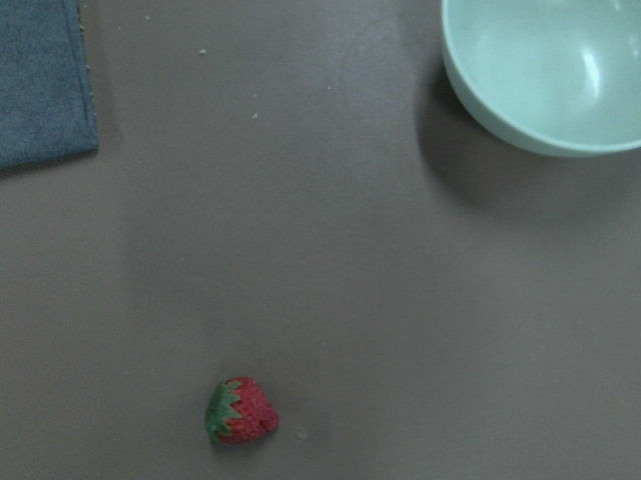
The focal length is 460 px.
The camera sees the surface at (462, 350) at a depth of 0.25m.
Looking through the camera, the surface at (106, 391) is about 0.25m away.
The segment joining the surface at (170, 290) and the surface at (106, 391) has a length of 0.06m.
